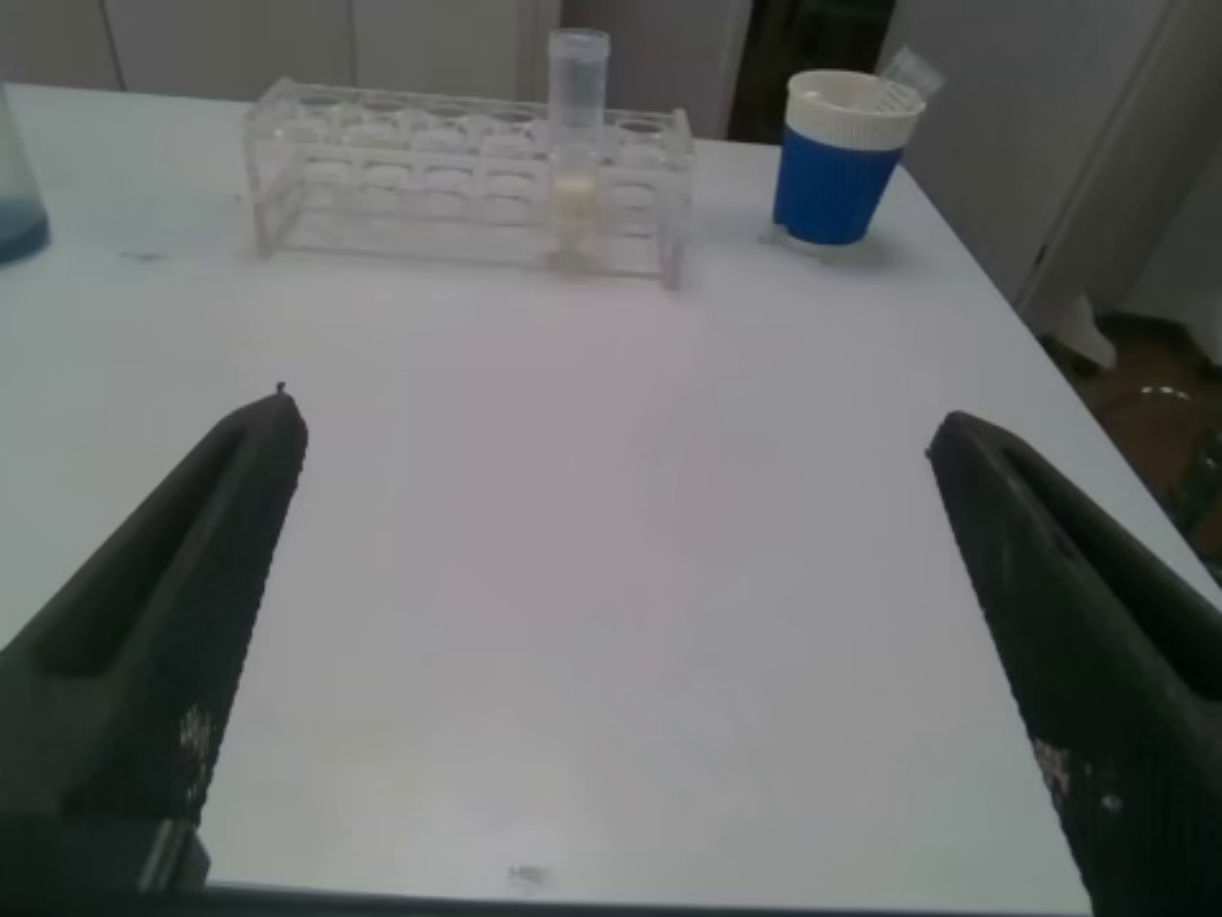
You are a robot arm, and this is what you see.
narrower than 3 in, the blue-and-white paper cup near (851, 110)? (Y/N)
Y.

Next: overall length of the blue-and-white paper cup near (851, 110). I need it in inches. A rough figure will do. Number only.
4

